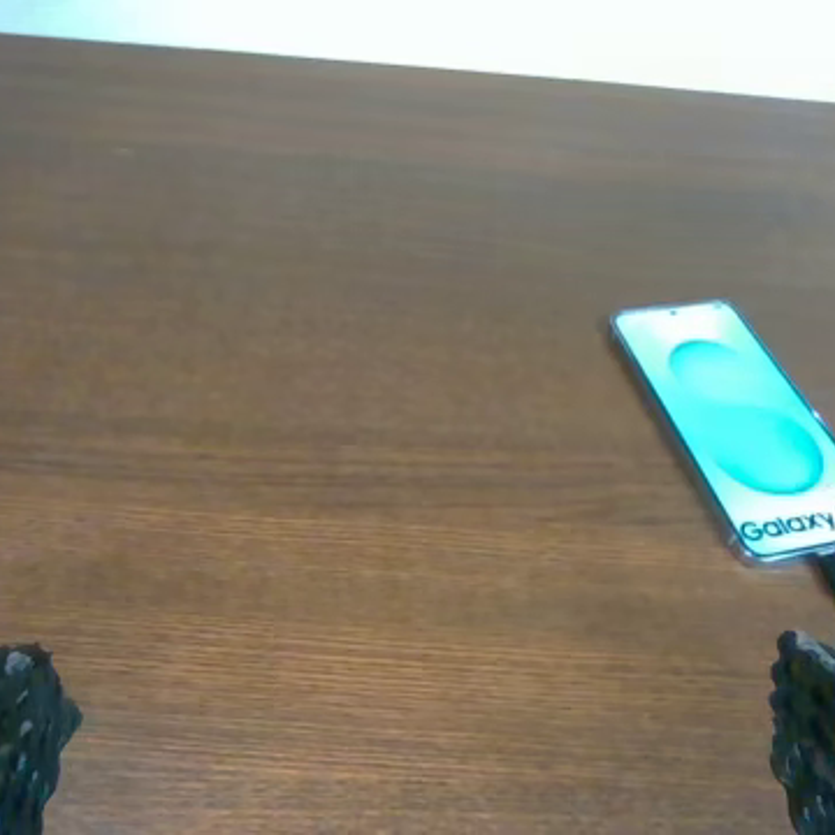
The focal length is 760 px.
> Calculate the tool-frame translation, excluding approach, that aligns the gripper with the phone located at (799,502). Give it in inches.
right by 6.1 inches and down by 3.7 inches
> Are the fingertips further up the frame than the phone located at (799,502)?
no
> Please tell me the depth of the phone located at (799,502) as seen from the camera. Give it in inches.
roughly 12.2 inches
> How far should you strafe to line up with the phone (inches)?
right by 6.1 inches
